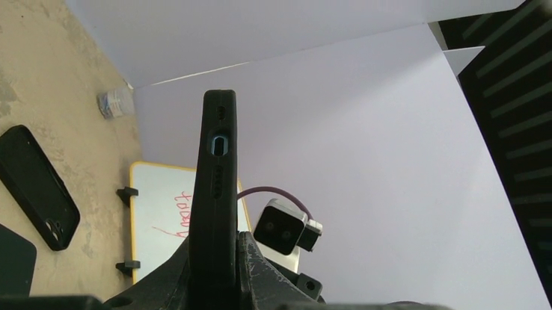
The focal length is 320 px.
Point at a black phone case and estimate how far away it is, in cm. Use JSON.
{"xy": [19, 163], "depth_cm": 36.1}
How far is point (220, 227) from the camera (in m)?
0.092
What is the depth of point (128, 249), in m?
0.632
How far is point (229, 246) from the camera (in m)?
0.090
